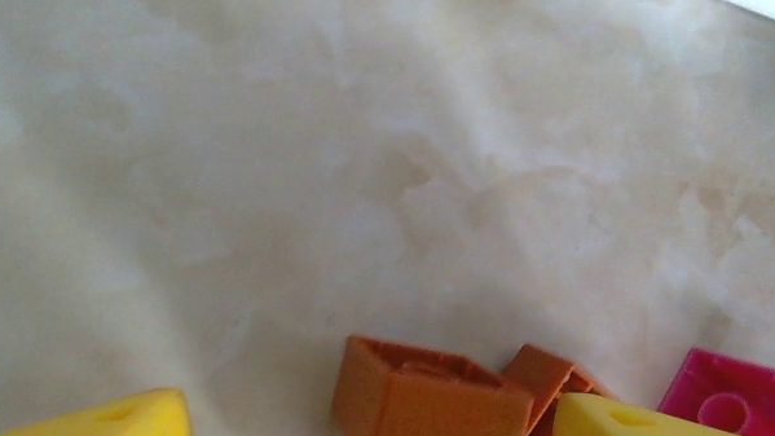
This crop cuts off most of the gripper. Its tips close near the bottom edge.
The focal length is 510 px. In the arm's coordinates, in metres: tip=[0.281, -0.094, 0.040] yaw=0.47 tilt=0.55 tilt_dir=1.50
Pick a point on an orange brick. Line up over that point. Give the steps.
Orange brick: pixel (435, 415)
Going straight down, the gripper lands at: (372, 417)
Gap right in the image ≈ 0.012 m
Gap up in the image ≈ -0.001 m
Image right, in the arm's axes = (cos(yaw), sin(yaw)) = (cos(0.47), sin(0.47)) = (0.892, 0.453)
Image up, in the arm's axes = (-sin(yaw), cos(yaw)) = (-0.453, 0.892)
Move = gap right × image right + gap up × image up = 0.012 × (0.892, 0.453) + (-0.001) × (-0.453, 0.892) = (0.011, 0.005) m
New position = tip + move = (0.281, -0.094) + (0.011, 0.005) = (0.292, -0.089) m
Distance to move = √(0.011² + 0.005²) = 0.012 m
Lined up before the move (within 0.02 m)? 0.012 < 0.02, so yes
